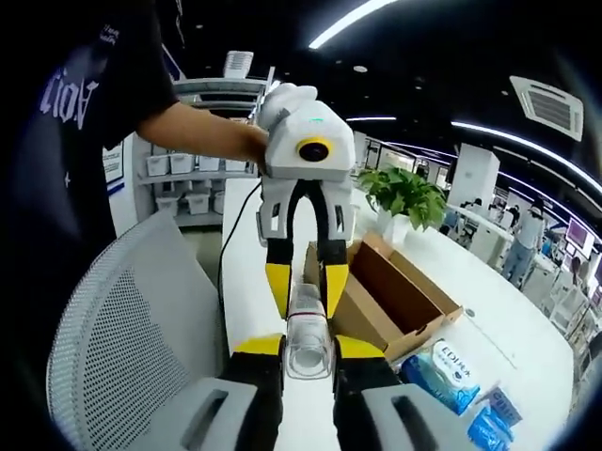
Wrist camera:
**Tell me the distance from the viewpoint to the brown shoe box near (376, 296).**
About 1.4 feet.

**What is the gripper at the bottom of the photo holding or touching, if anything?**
The gripper is holding a clear, transparent cylindrical container between its yellow-tipped jaws.

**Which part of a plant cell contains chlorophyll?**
The chloroplast

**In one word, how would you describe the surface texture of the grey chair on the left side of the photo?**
Perforated

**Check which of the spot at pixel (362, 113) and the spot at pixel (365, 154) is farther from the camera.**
the spot at pixel (365, 154)

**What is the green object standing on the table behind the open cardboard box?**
A leafy potted plant

